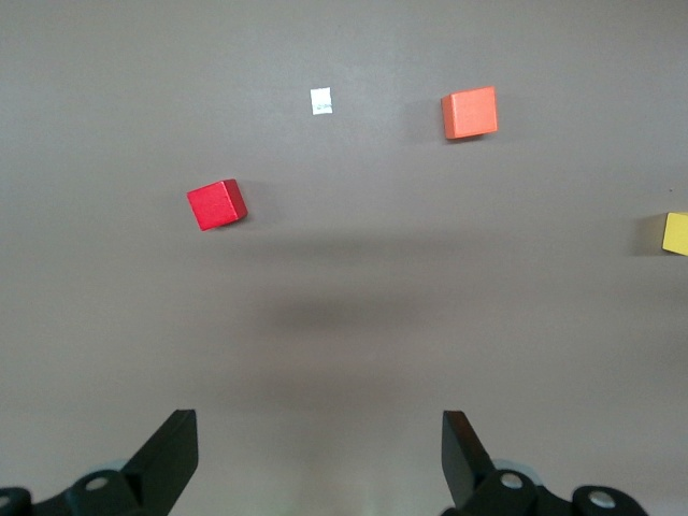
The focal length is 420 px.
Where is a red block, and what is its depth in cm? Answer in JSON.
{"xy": [216, 203], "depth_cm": 48.8}
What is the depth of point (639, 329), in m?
0.575
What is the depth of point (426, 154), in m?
0.515
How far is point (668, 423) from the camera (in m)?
0.614
